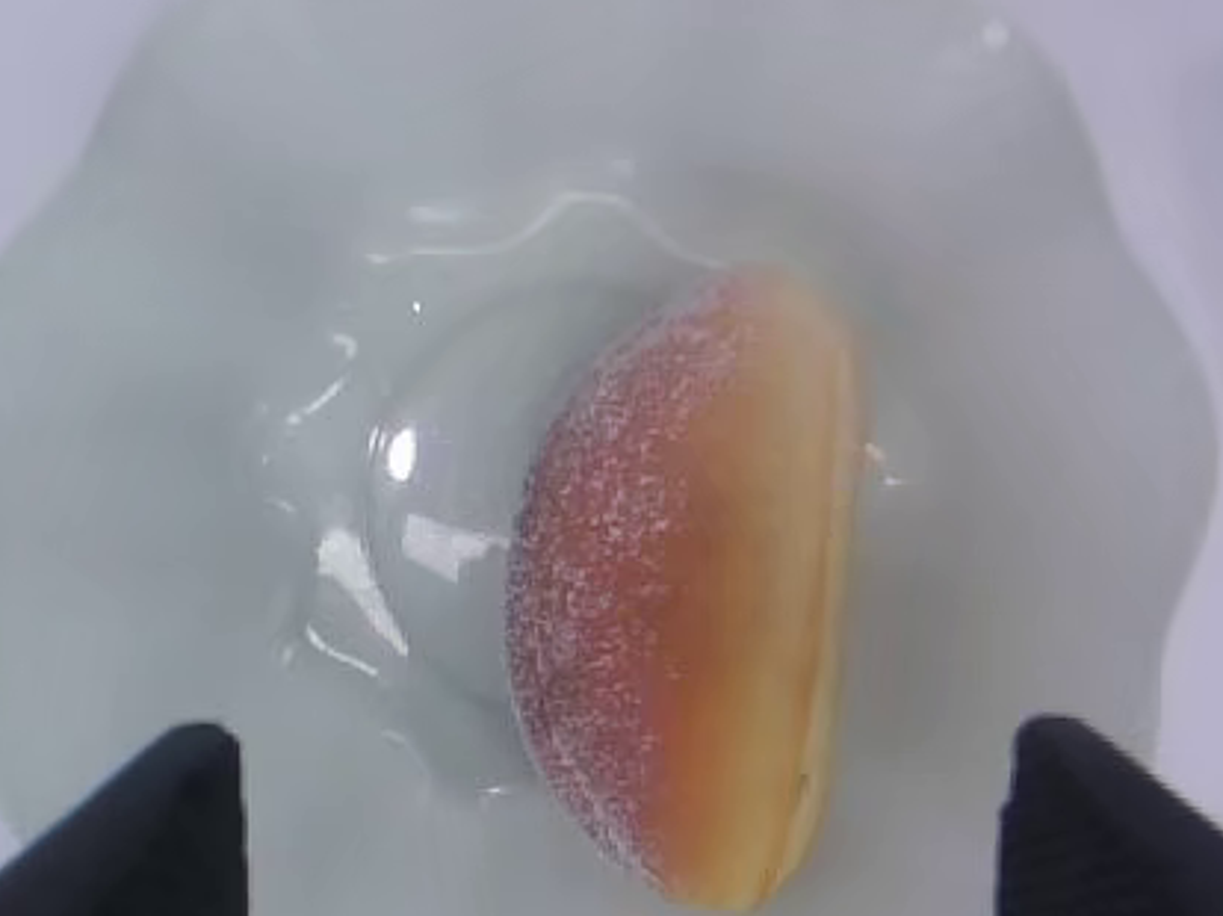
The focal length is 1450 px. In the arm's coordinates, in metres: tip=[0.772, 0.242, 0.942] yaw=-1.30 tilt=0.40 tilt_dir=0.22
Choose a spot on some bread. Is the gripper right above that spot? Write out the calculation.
Bread: pixel (683, 533)
Where the gripper would land: (599, 656)
Offset right in the image ≈ 0.014 m
Offset up in the image ≈ 0.020 m
Image right, in the arm's axes = (cos(yaw), sin(yaw)) = (cos(-1.30), sin(-1.30)) = (0.267, -0.964)
Image up, in the arm's axes = (-sin(yaw), cos(yaw)) = (0.964, 0.267)
Move = offset right × image right + offset up × image up = 0.014 × (0.267, -0.964) + 0.020 × (0.964, 0.267) = (0.023, -0.008) m
Target = tip + move = (0.772, 0.242) + (0.023, -0.008) = (0.795, 0.234) m
Length of the move = √(0.023² + (-0.008)²) = 0.024 m
Lined up (within 0.02 m)? 0.024 ≥ 0.02, so no
